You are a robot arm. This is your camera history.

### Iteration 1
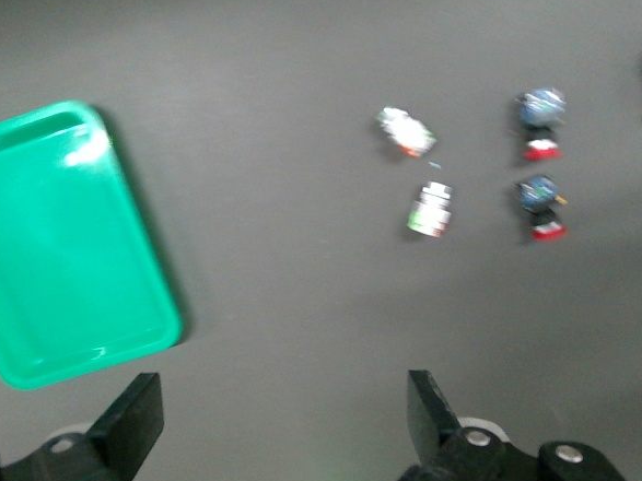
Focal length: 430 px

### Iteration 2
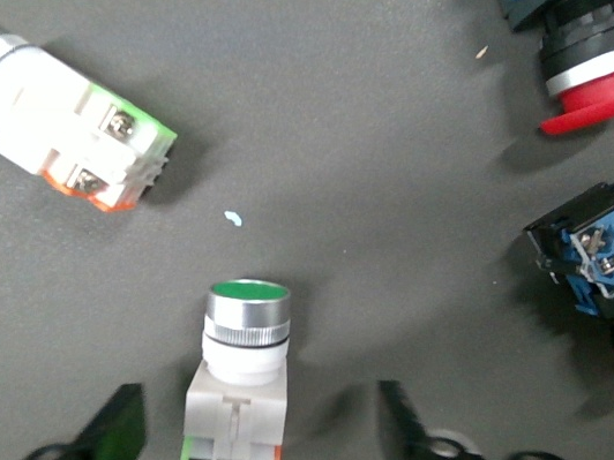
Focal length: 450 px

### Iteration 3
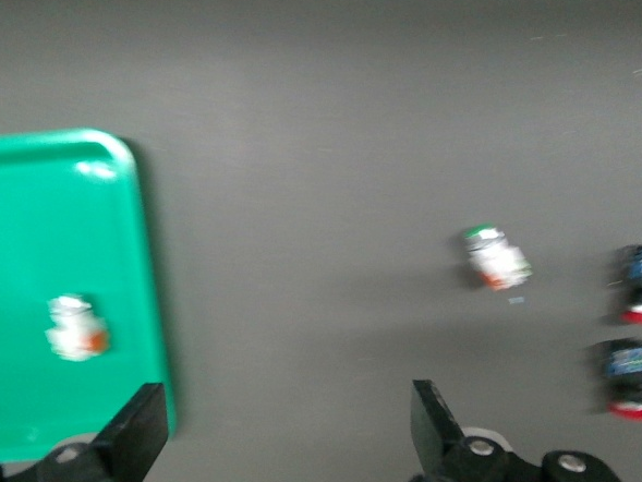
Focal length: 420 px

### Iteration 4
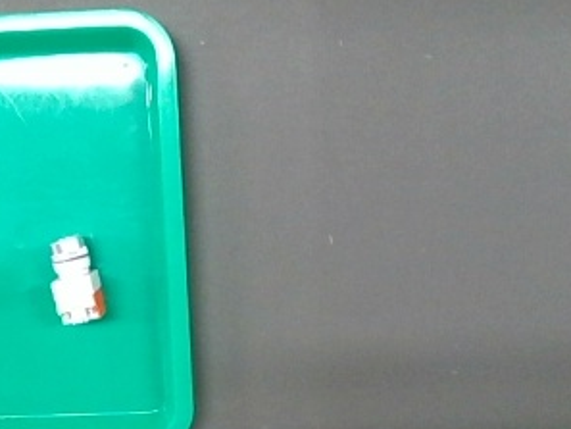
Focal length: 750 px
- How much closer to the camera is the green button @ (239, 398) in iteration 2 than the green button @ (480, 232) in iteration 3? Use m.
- 0.274 m
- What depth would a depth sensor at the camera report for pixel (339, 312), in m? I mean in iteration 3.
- About 0.446 m
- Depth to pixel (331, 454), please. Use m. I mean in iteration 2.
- About 0.171 m
